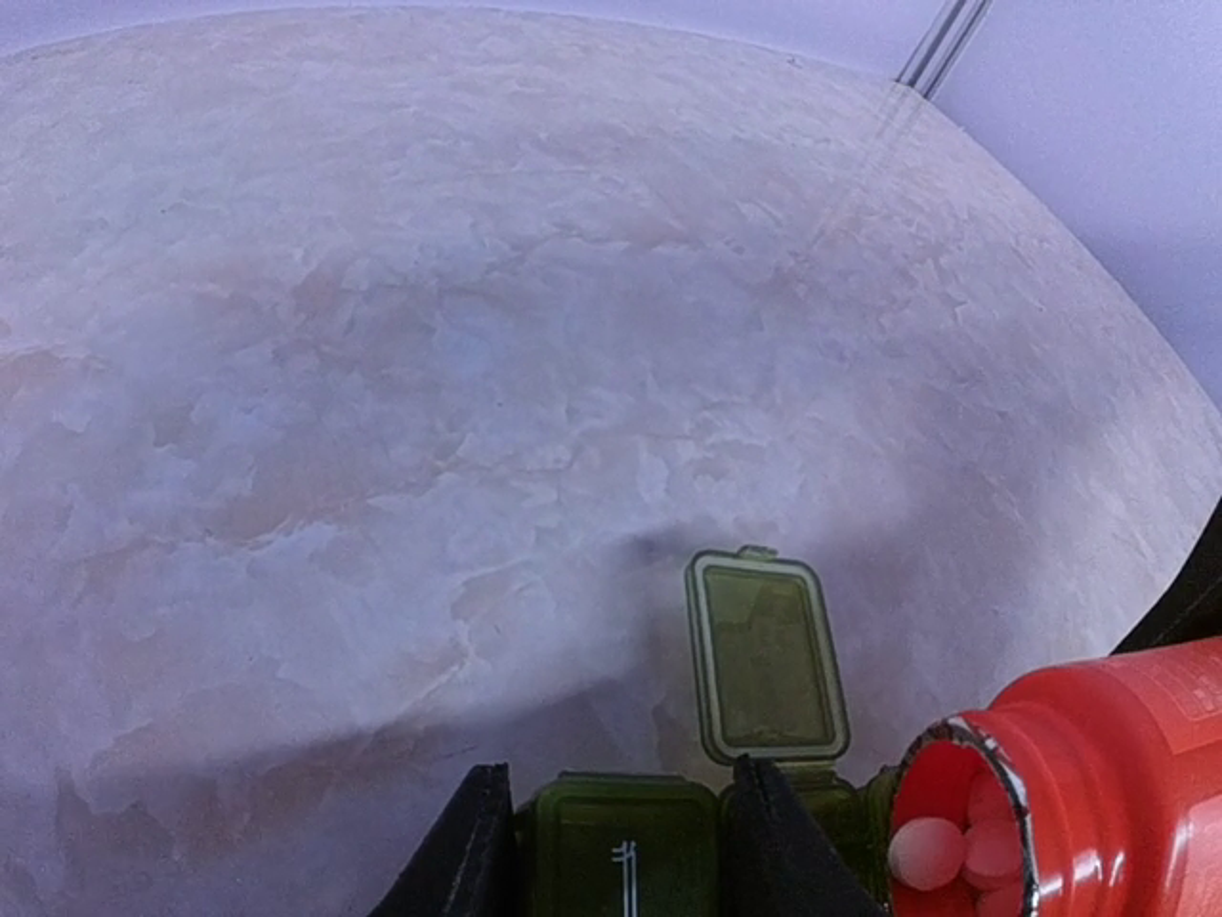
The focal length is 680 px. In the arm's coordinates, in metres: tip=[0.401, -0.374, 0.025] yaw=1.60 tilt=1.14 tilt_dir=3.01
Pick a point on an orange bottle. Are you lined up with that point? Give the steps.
Orange bottle: at (1100, 749)
Spot straight below the gripper: (621, 793)
Error right in the picture ~ 0.044 m
Error up in the picture ~ -0.008 m (as if seen from straight overhead; perspective puts the point's pixel above the landing spot)
Picture right, in the arm's axes = (cos(yaw), sin(yaw)) = (cos(1.60), sin(1.60)) = (-0.029, 1.000)
Picture up, in the arm's axes = (-sin(yaw), cos(yaw)) = (-1.000, -0.029)
Move = error right * picture right + error up * picture up = 0.044 * (-0.029, 1.000) + (-0.008) * (-1.000, -0.029) = (0.007, 0.044) m
Goal = tip + move = (0.401, -0.374) + (0.007, 0.044) = (0.408, -0.330) m
Distance to move = sqrt(0.007**2 + 0.044**2) = 0.045 m
Lined up (within 0.02 m)? 0.045 >= 0.02, so no
